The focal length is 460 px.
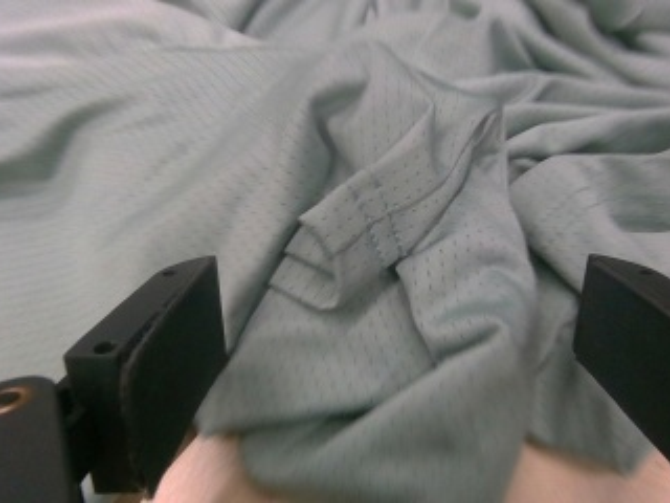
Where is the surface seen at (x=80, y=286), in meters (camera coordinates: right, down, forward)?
(-0.072, 0.010, 0.132)

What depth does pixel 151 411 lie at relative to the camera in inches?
2.63

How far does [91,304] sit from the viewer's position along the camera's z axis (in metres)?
0.129

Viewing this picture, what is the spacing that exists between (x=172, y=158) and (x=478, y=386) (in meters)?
0.103

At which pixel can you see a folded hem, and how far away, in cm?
[371, 223], 10.0 cm

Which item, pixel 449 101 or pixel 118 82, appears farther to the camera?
pixel 118 82

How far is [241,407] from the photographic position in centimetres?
10.4

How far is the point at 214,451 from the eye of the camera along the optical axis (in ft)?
0.356

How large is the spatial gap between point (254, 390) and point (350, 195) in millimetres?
49

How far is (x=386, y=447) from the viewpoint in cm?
9.1

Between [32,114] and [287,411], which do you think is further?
[32,114]

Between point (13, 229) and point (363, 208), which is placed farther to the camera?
point (13, 229)

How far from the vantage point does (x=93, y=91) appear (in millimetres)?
151

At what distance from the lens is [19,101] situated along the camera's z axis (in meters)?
0.157

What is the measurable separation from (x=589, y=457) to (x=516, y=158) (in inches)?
3.22

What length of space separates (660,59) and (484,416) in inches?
5.72

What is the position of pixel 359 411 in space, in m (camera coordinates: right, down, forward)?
(0.005, 0.035, 0.099)

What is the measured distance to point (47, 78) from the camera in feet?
0.517
